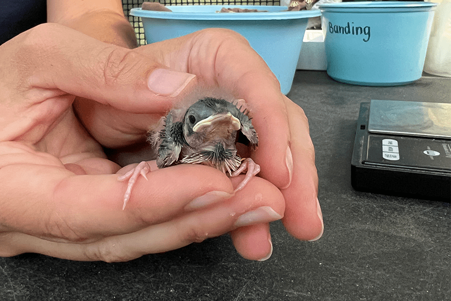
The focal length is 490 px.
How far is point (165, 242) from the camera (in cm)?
17.9
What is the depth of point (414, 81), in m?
0.414
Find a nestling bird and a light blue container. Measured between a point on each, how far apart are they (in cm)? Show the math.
Nestling bird: at (204, 140), depth: about 19.8 cm
Light blue container: at (252, 26), depth: about 32.1 cm
Gap across the image: about 8.2 cm
Depth gap = 32.1 - 19.8 = 12.3 cm
Straight-line distance = sqrt(gap across the image^2 + depth gap^2) = sqrt(8.2^2 + 12.3^2) = 14.8 cm
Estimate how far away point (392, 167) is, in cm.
22.7
